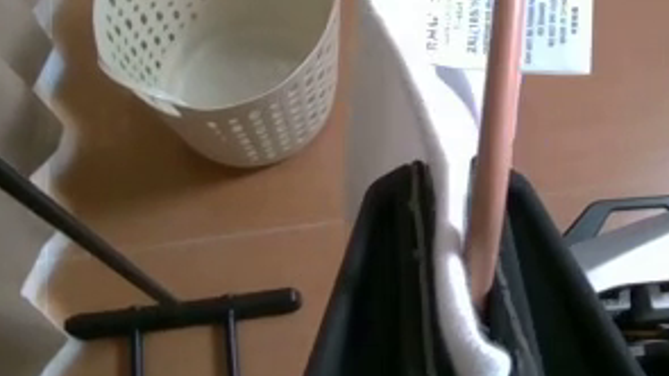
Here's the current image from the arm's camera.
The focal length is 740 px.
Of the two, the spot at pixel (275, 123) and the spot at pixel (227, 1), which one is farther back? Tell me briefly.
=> It would be the spot at pixel (227, 1).
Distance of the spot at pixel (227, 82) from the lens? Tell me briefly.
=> 1.44 metres or so.
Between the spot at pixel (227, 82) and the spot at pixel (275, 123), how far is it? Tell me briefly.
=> They're about 0.27 metres apart.
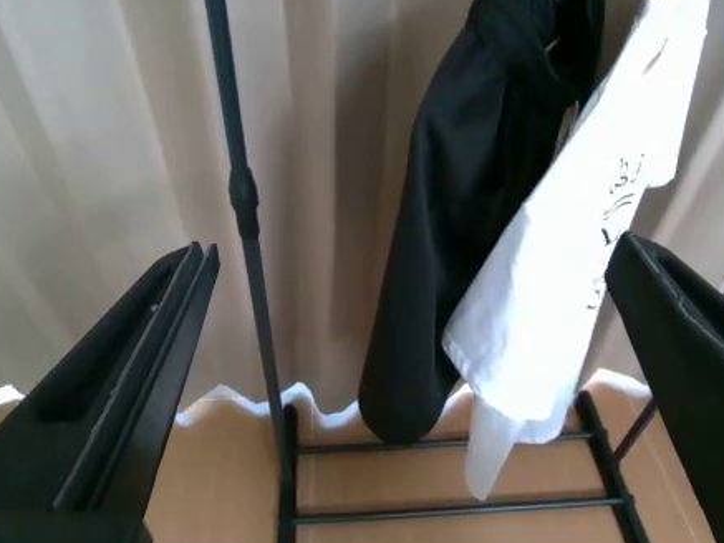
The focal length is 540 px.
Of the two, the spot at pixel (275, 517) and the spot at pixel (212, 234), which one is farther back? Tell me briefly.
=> It would be the spot at pixel (275, 517).
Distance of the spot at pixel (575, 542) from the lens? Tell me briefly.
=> 1.14 metres or so.
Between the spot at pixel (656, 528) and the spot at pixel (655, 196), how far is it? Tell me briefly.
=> They're about 0.77 metres apart.
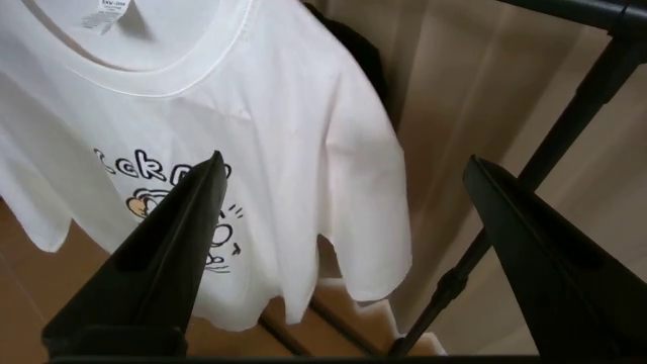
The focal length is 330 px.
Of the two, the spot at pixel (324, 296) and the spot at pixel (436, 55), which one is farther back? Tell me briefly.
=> It would be the spot at pixel (324, 296).
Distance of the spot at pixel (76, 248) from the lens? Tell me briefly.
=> 1.31 metres or so.
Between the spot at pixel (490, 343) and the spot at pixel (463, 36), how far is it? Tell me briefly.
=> They're about 0.91 metres apart.
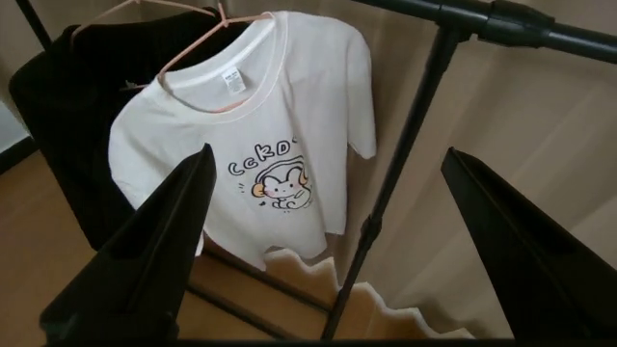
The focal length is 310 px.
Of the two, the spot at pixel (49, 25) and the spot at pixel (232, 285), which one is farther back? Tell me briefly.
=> It would be the spot at pixel (232, 285).
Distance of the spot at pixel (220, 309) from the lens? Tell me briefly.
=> 1.20 metres or so.
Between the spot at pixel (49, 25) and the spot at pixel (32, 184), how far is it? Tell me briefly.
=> They're about 1.12 metres apart.
